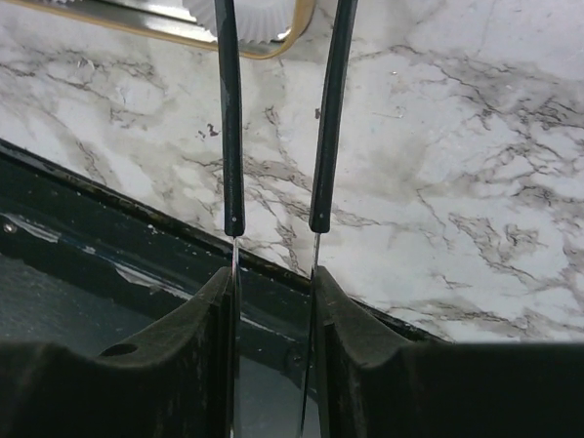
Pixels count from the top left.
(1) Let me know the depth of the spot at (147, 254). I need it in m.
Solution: About 0.361 m
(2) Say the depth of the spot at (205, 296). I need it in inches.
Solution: About 4.2 in
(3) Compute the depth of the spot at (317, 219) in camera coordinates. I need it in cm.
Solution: About 13.2 cm
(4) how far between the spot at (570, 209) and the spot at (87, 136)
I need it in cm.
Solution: About 36.0 cm
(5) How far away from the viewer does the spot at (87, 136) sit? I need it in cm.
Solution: About 30.0 cm
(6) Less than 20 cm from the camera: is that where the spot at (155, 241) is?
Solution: Nope
